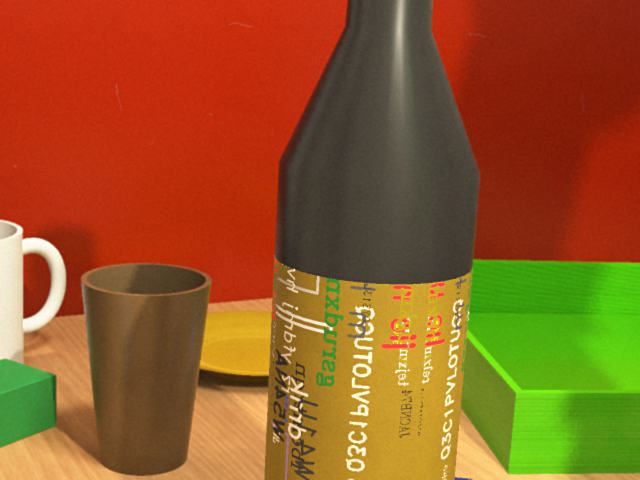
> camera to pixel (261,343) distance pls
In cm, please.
The z-distance from the camera to pixel (261,343) is 77.1cm.
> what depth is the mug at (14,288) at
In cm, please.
The camera is separated from the mug at (14,288) by 67.1cm.
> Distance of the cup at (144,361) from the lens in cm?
Along the camera's viewing axis, the cup at (144,361) is 53.7cm out.
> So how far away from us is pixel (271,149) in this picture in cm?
The image puts pixel (271,149) at a depth of 87.6cm.
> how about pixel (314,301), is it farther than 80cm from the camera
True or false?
false
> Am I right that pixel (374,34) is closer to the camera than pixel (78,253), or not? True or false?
true
